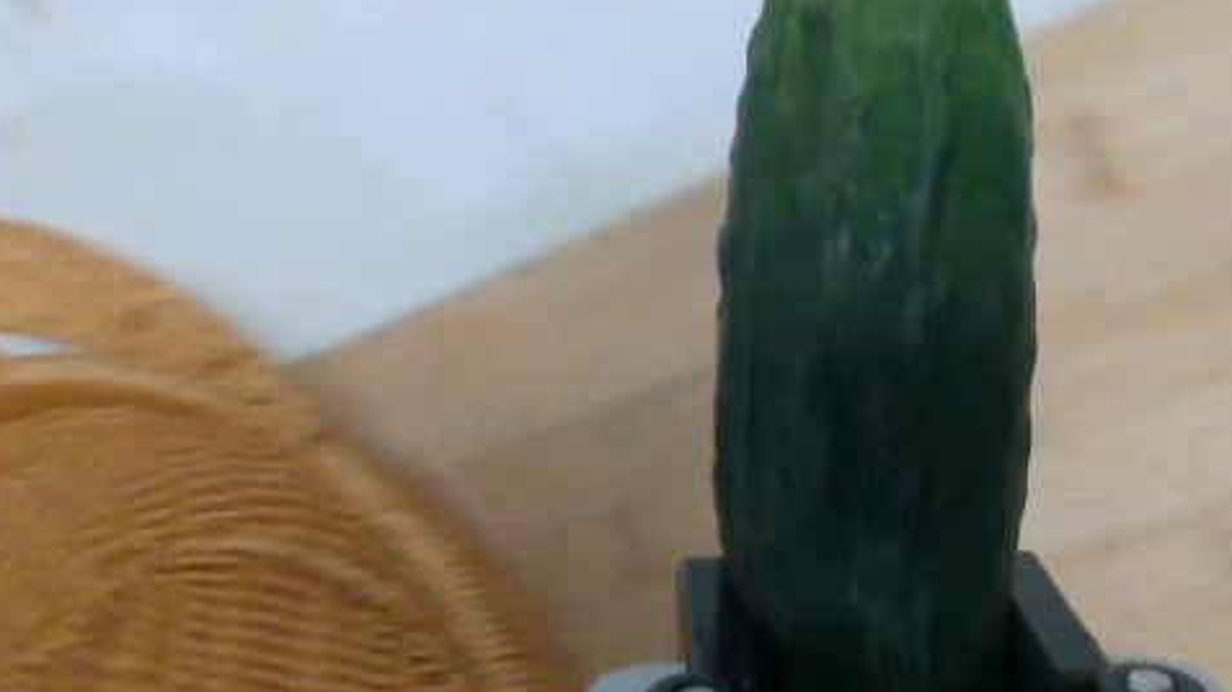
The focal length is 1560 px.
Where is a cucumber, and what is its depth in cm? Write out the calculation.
Pixel: (876, 236)
Edges: (719, 361), (1034, 368)
Span in the image = √((1034 − 719)² + (368 − 361)²) = 315 px
Actual span ≈ 3.3 cm
Distance = focal length × actual span ÷ span in the image = 1560 × 3.3 ÷ 315 = 16.3 cm
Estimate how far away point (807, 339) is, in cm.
15.6
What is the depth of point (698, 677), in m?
0.157
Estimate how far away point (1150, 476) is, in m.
0.347
